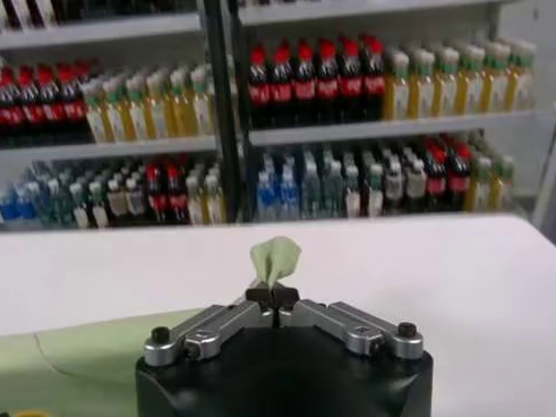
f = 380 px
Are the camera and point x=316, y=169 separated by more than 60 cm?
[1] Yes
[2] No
[1]
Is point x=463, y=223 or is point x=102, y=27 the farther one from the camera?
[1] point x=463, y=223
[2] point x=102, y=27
[2]
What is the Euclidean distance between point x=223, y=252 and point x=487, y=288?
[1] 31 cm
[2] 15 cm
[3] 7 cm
[1]
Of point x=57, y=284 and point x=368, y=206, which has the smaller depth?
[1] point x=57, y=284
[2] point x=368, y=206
[1]
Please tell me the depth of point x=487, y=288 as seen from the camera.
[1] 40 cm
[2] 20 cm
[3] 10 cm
[1]
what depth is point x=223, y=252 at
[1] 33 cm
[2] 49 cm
[2]
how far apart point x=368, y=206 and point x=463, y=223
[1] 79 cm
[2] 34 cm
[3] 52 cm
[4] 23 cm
[1]
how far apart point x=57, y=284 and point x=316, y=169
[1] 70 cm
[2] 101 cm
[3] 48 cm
[2]
